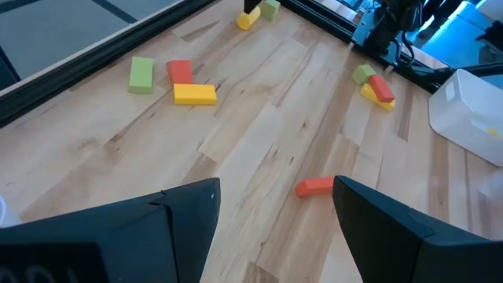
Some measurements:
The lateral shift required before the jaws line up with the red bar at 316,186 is 2.8 inches right.
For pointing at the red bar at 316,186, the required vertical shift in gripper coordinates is down.
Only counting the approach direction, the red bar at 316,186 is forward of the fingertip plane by 7.9 inches.
